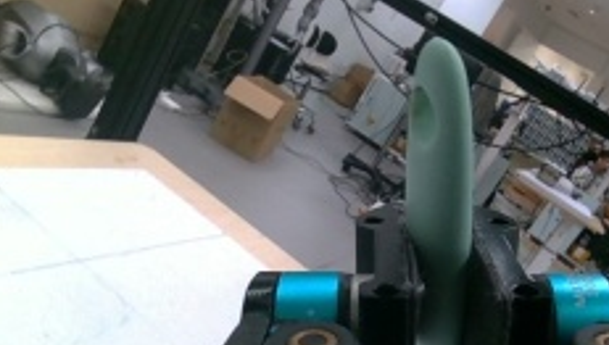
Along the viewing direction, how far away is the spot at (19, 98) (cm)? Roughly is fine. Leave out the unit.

224

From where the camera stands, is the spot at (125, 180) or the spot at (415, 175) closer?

spot at (415, 175)

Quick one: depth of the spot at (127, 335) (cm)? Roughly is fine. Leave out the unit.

41

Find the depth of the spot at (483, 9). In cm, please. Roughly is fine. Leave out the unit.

505

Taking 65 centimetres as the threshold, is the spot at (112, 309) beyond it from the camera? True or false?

False

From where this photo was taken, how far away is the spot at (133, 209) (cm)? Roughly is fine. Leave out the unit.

58

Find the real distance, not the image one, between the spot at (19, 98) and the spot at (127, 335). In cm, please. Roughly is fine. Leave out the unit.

208

